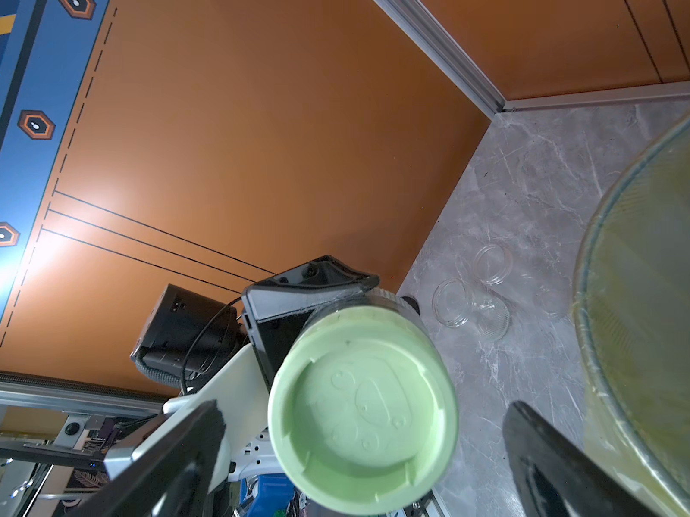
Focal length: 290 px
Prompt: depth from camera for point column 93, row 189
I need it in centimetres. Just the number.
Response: 56.6

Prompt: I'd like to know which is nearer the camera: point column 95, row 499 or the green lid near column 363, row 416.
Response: point column 95, row 499

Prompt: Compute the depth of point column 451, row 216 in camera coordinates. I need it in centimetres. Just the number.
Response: 72.3

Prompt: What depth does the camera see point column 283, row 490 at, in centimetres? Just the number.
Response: 86.0

